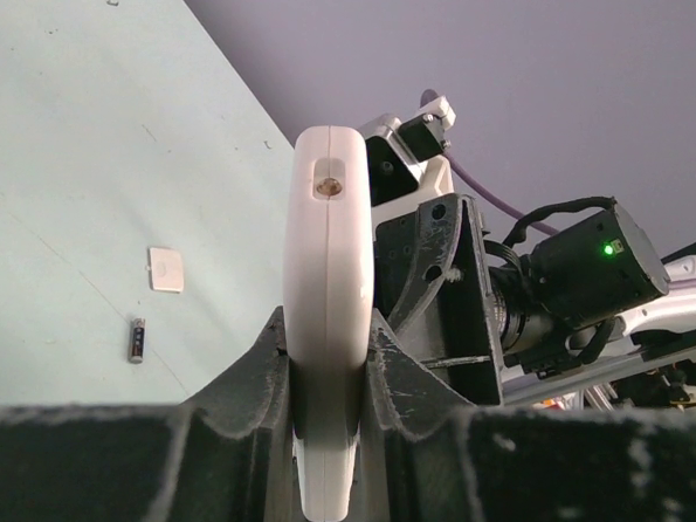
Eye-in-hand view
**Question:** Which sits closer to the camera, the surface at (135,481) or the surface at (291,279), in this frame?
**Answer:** surface at (135,481)

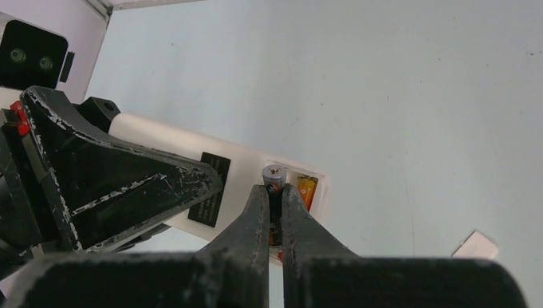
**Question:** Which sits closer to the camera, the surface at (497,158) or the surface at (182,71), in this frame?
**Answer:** surface at (497,158)

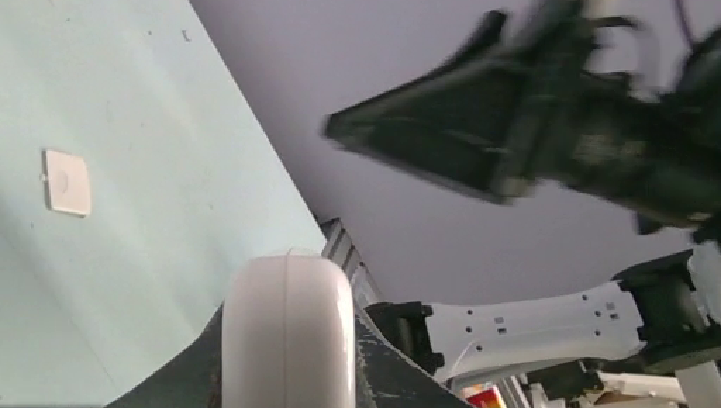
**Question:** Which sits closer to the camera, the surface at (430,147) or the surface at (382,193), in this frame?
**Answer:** surface at (430,147)

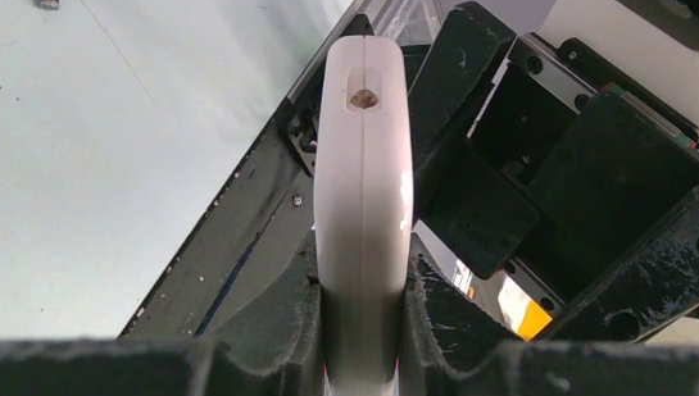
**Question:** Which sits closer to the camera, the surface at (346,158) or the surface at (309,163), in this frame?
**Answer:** surface at (346,158)

